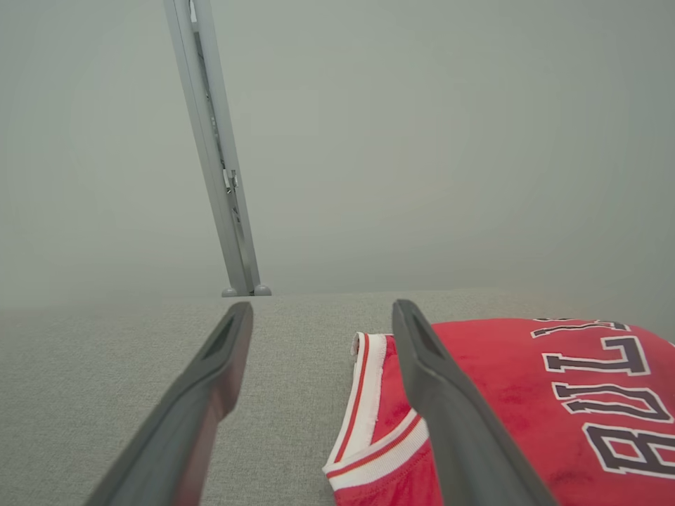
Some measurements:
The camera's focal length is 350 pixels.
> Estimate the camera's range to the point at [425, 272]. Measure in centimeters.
76.4 cm.
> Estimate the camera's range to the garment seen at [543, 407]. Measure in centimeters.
20.9 cm.
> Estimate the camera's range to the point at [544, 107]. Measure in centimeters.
63.4 cm.
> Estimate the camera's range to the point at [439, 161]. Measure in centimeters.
68.0 cm.
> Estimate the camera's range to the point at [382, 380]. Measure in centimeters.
26.0 cm.
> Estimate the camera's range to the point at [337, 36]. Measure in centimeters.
62.1 cm.
